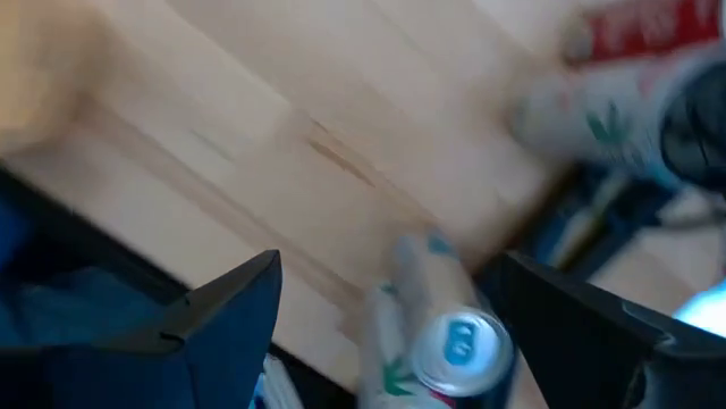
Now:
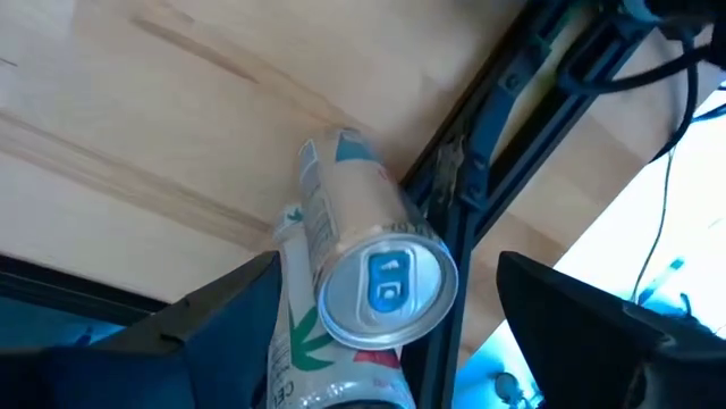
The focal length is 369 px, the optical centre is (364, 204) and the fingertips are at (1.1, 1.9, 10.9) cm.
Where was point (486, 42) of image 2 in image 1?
[548, 180]
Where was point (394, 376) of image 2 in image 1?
out of view
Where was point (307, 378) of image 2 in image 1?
[395, 401]
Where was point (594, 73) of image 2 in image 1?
[641, 216]
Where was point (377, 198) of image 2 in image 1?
[455, 282]
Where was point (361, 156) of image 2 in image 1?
[444, 249]
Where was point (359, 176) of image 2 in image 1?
[443, 265]
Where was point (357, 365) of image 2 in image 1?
[430, 400]
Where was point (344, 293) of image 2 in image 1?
[428, 346]
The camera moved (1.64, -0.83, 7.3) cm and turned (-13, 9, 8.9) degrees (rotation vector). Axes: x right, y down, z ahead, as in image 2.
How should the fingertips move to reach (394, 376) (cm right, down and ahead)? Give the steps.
Match in image 1: out of view, so can't triangulate
Estimated depth ~ 14.3 cm
Right of the camera = (x - centre x) * depth / focal length = (394 - 364) * 14.3 / 369 = 1.2 cm
Down from the camera = (y - centre y) * depth / focal length = (376 - 204) * 14.3 / 369 = 6.7 cm
From the fingertips = (right, down, depth) - fingertips = (1.2, 6.7, 14.3) - (1.1, 1.9, 10.9) = (0.1, 4.8, 3.4) cm
If I closed now, would that point be between the fingertips? no
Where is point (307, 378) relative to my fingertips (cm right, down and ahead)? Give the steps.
Match in image 1: (395, 401)
Lens distortion: small
Corrected for the turn = (395, 401) rotated by (13, -9, -8.9) degrees = (358, 301)
Disparity in y = 301 - 378 = -77 px
Pixels from centre = 301 - 204 = 97 px
Depth = (focal length * move down - pixels from centre * move ahead) / disparity = (369 * (-0.83) - 97 * 7.3) / (-77) = (-306.27 - 708.1) / (-77) = -1014.37 / (-77) = 13.2 cm
Right of the camera = (x - centre x) * depth / focal length = (307 - 364) * 13.2 / 369 = -2.0 cm
Down from the camera = (y - centre y) * depth / focal length = (378 - 204) * 13.2 / 369 = 6.2 cm
From the fingertips = (right, down, depth) - fingertips = (-2.0, 6.2, 13.2) - (1.1, 1.9, 10.9) = (-3.1, 4.3, 2.3) cm
If I closed now, would that point be between the fingertips? no
